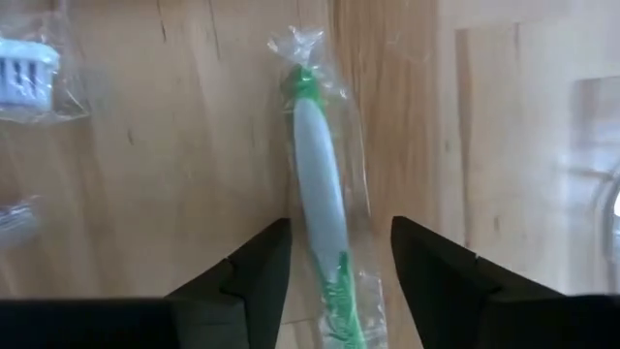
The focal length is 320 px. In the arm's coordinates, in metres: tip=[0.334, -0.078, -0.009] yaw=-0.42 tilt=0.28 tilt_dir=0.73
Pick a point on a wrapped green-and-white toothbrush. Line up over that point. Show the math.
Wrapped green-and-white toothbrush: at (321, 209)
Where the gripper would land: (346, 228)
Gap right in the image ≈ -0.009 m
Gap up in the image ≈ 0.008 m
Image right, in the arm's axes = (cos(yaw), sin(yaw)) = (cos(-0.42), sin(-0.42)) = (0.913, -0.408)
Image up, in the arm's axes = (-sin(yaw), cos(yaw)) = (0.408, 0.913)
Move = gap right · image right + gap up · image up = -0.009 · (0.913, -0.408) + 0.008 · (0.408, 0.913) = (-0.005, 0.011) m
Goal = tip + move = (0.334, -0.078) + (-0.005, 0.011) = (0.329, -0.067) m
Length of the move = √((-0.005)² + 0.011²) = 0.012 m
Lined up to begin with (within 0.02 m)? 0.012 < 0.02, so yes
